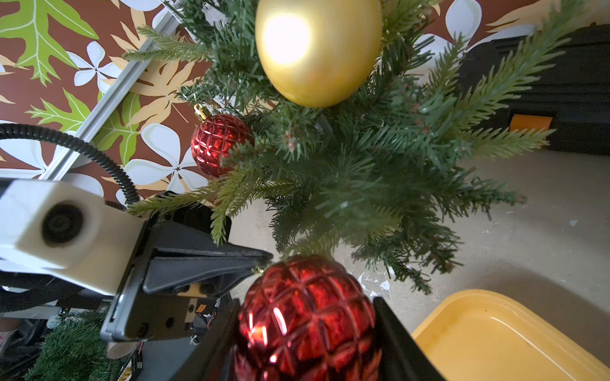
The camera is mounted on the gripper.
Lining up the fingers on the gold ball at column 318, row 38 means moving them zero centimetres right and ten centimetres up.
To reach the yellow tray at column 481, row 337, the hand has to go right.
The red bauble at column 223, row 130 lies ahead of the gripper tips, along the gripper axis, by eleven centimetres.
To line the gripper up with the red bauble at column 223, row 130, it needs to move seven centimetres left.
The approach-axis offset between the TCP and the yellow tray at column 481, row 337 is nine centimetres.
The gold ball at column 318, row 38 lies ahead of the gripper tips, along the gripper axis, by four centimetres.
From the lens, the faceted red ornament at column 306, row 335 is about six centimetres away.
